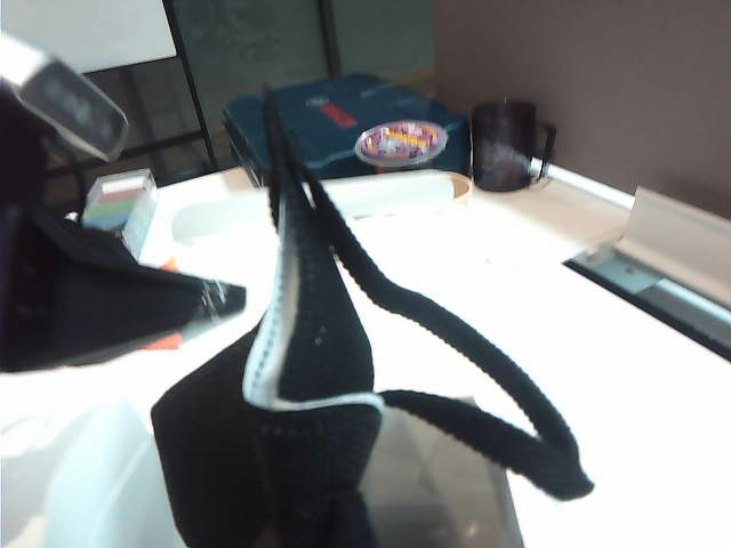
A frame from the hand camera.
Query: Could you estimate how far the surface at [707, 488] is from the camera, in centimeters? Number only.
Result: 31.0
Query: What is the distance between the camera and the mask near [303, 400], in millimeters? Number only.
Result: 85
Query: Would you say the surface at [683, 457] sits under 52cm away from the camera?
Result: Yes
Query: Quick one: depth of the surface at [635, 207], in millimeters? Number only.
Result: 533
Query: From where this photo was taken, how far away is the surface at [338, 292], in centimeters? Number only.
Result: 9.2
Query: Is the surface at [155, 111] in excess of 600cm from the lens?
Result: No
